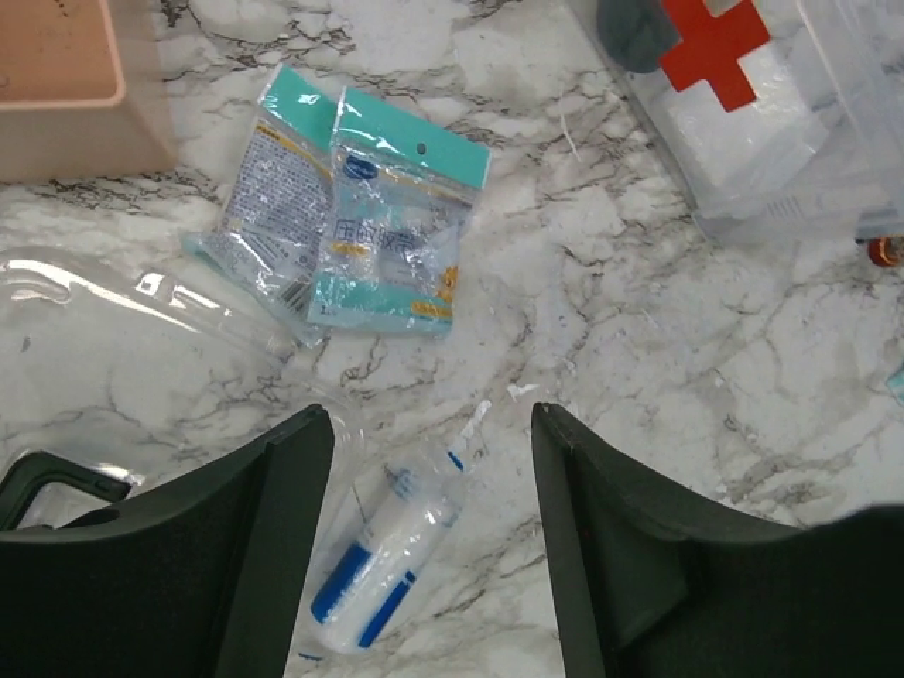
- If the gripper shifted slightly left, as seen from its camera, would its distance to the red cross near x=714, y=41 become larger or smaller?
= larger
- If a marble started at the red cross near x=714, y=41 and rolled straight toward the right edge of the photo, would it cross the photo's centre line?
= no
